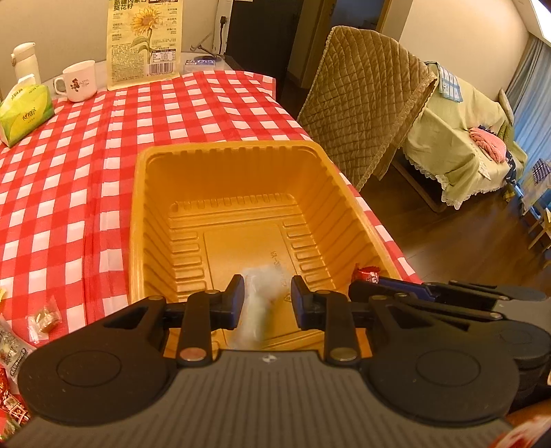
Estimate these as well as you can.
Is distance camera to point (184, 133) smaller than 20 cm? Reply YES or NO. NO
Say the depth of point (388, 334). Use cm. 6.6 cm
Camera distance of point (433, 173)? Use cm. 155.0 cm
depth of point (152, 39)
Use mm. 467 mm
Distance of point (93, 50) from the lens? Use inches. 32.0 in
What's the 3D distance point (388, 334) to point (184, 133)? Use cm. 41.2 cm
